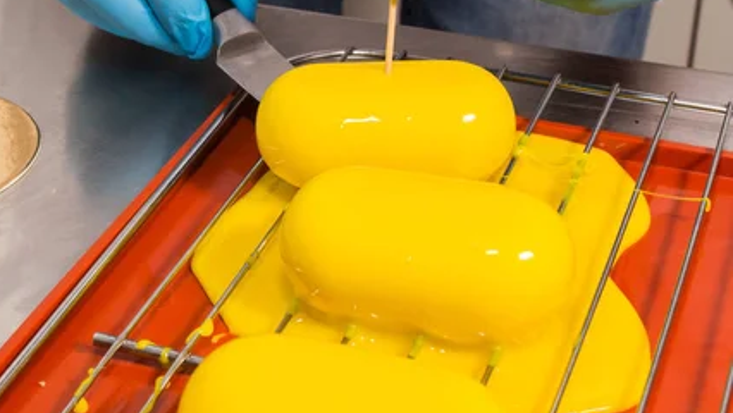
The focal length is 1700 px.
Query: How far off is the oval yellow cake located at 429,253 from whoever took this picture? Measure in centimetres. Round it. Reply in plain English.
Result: I'd estimate 61cm.
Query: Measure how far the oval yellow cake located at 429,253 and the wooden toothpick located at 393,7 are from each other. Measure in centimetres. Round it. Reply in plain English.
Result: About 12cm apart.
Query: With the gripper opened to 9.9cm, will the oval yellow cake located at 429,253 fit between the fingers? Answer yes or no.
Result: yes
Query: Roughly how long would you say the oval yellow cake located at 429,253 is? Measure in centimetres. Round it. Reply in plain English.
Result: About 11cm.
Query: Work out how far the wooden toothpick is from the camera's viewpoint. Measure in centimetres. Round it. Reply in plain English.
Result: It's about 69cm away.
